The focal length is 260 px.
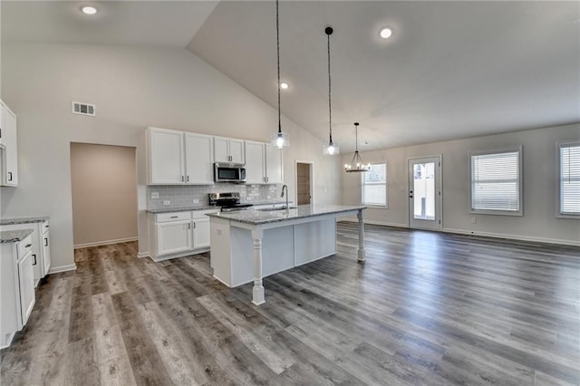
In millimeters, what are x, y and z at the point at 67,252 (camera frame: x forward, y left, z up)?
(4066, 3474, -927)

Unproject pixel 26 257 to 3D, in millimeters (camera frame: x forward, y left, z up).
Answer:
(2420, 2446, -602)

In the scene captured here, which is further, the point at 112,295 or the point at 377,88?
the point at 377,88

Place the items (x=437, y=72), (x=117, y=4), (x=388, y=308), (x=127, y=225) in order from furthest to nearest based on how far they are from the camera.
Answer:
(x=127, y=225), (x=437, y=72), (x=117, y=4), (x=388, y=308)

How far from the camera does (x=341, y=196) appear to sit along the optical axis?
894cm

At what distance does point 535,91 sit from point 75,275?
7627 millimetres

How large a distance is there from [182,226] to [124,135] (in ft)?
6.35

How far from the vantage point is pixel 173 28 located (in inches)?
169

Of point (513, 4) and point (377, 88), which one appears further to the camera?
point (377, 88)

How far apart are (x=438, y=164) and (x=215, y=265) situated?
601cm

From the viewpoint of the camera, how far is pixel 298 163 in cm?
775

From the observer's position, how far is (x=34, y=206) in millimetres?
3822

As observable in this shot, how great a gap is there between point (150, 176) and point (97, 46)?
2.26 m

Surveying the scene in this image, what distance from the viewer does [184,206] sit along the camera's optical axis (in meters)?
5.21

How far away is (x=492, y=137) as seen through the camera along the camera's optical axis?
19.3ft

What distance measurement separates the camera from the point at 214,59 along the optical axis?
5.33m

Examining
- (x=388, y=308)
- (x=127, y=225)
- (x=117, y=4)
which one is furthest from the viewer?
(x=127, y=225)

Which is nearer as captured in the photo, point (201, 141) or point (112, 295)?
point (112, 295)

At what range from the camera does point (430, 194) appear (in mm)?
6883

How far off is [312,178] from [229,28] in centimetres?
460

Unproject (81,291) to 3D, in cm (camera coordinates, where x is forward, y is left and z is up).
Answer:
(323, 259, -122)

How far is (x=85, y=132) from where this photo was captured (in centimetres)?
428

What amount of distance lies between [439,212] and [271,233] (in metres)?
5.15
